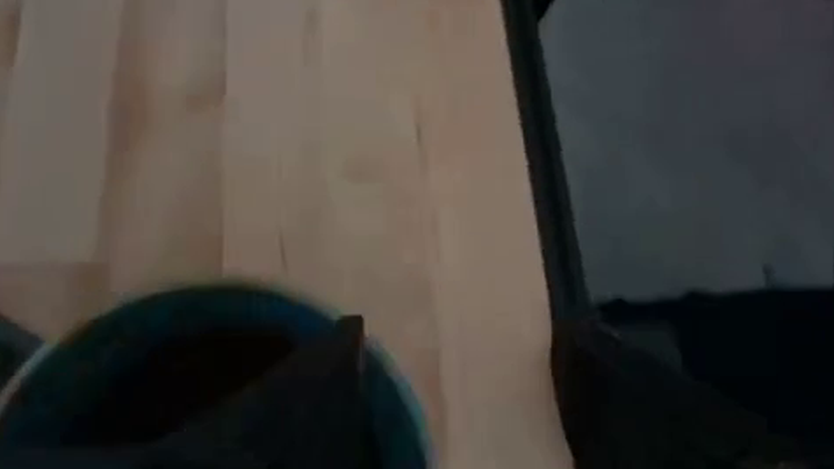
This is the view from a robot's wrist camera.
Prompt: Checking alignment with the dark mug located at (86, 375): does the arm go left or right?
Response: left

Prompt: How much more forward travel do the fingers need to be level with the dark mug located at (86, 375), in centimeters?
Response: 2.0 centimeters

